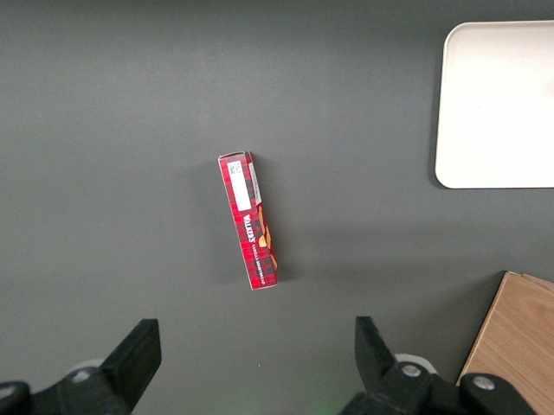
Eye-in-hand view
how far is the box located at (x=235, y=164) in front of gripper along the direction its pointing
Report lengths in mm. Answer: 353 mm
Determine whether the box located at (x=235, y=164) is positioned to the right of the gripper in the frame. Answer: Nope
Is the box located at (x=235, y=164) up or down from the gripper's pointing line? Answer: Up
